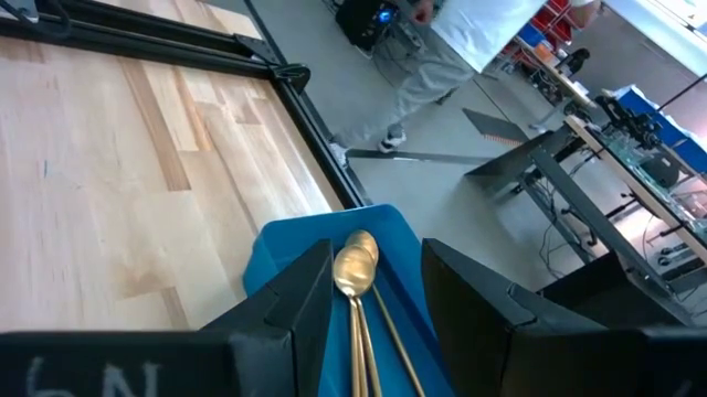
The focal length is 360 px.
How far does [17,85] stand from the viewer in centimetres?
32.2

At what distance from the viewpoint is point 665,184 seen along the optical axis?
2.750 m

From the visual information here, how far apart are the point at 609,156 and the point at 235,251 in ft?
9.231

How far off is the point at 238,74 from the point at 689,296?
299.6 centimetres

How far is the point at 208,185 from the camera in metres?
0.372

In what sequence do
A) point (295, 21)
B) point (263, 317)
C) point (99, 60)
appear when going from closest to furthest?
point (263, 317)
point (99, 60)
point (295, 21)

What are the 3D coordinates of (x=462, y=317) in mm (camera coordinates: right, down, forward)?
(25, 28, 81)

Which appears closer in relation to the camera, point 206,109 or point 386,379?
point 386,379

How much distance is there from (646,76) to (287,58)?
4.282 meters

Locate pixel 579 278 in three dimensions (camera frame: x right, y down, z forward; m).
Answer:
(1.370, 0.502, 2.128)

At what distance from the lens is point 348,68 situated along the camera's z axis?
2883 mm

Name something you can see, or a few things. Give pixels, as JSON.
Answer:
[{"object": "blue bin", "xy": [286, 254]}]

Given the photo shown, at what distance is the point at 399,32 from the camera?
3.395 metres

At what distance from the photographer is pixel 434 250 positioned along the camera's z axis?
9.9 centimetres

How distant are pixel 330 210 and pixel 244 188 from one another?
0.366ft

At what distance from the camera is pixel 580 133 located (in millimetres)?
2478

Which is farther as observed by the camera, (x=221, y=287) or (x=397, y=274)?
(x=397, y=274)

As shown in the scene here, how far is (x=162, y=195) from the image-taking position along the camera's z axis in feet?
1.100
